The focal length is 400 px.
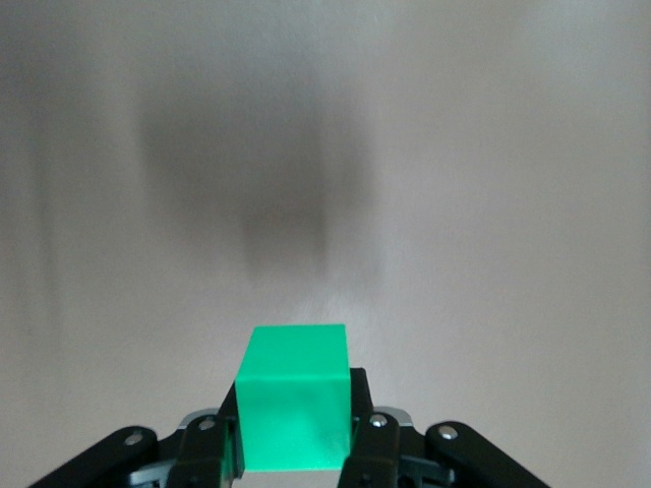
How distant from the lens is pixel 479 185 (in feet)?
0.852

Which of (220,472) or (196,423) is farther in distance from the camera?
(196,423)

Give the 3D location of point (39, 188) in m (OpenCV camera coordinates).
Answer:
(-0.182, -0.036, 0.246)

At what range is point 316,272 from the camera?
0.261m

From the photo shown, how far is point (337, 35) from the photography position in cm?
24.6

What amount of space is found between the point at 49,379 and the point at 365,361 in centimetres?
21.1

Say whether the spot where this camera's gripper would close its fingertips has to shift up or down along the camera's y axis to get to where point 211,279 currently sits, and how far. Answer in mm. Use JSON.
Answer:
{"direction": "up", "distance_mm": 38}

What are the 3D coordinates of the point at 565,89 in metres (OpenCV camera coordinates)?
(0.155, -0.102, 0.256)

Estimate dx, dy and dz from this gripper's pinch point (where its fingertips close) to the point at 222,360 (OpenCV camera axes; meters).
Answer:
(-0.060, 0.018, 0.101)

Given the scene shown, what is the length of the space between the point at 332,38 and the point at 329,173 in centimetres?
8.4

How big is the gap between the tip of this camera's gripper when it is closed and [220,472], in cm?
7.6

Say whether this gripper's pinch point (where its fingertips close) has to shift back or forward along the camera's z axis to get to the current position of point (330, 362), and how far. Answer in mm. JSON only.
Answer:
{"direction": "back", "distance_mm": 39}

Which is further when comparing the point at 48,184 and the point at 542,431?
the point at 542,431

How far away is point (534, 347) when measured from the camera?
10.79 inches

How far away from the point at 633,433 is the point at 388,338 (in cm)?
19.7

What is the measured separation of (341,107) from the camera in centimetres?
25.1

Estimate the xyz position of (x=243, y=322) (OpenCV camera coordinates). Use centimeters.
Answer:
(-5.6, 5.2, 26.2)

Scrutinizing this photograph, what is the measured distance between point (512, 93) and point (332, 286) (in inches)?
6.80

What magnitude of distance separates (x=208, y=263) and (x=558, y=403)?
0.265 meters

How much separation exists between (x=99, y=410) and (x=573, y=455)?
1.106 ft

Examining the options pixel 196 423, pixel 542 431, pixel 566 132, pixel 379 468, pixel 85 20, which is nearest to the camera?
pixel 379 468

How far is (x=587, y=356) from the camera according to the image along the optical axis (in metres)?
0.277

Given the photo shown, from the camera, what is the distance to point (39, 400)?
26.0cm

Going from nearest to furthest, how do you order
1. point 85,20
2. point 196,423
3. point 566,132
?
1. point 196,423
2. point 85,20
3. point 566,132

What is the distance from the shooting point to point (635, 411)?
11.15 inches

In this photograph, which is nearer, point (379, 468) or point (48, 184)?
point (379, 468)

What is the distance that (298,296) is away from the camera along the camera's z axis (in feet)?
0.861
